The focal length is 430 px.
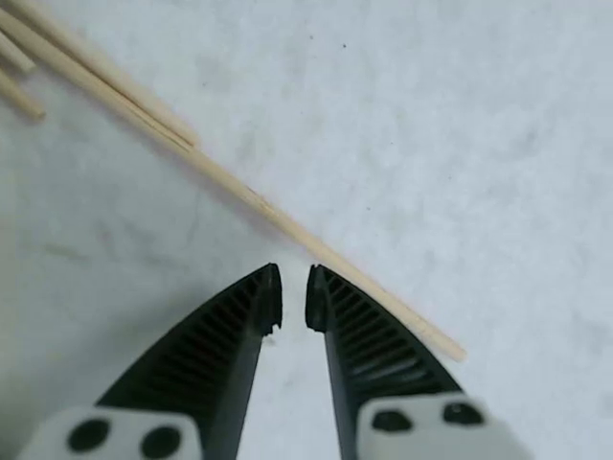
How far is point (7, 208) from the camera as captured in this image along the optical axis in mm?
142

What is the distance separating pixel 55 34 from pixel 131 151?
0.045 meters

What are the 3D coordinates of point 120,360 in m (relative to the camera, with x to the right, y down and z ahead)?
(-0.067, 0.045, 0.149)

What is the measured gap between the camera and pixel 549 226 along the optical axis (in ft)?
0.660

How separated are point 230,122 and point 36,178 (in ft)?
0.223

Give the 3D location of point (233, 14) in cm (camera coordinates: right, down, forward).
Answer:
(-3.2, -8.2, 16.4)

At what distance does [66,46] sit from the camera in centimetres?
14.8

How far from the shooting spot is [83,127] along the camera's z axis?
0.492 ft

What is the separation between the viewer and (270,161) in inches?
6.56

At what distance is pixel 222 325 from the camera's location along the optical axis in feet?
0.342

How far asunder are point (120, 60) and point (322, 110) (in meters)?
0.075

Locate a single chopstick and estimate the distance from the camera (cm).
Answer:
(288, 231), 16.7 cm

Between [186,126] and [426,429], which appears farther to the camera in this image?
[186,126]

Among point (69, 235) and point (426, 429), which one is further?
point (69, 235)

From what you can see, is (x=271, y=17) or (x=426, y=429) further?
(x=271, y=17)

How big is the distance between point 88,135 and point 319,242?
91 mm

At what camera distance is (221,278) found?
16.1cm

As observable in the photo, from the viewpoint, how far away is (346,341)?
0.329 feet
